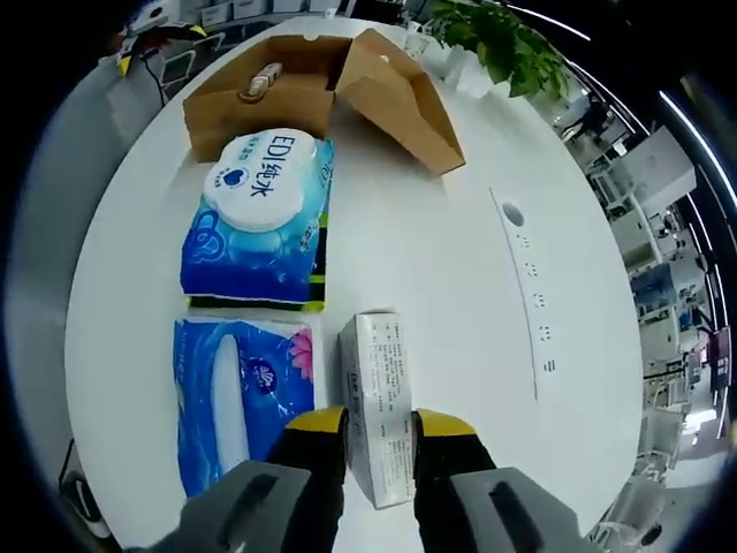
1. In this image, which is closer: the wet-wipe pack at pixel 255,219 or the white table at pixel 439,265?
The wet-wipe pack
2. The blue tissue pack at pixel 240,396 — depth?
10.2 cm
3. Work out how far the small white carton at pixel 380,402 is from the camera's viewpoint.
12.1 cm
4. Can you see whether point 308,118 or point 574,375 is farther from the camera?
Point 574,375
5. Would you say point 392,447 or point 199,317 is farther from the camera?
Point 199,317
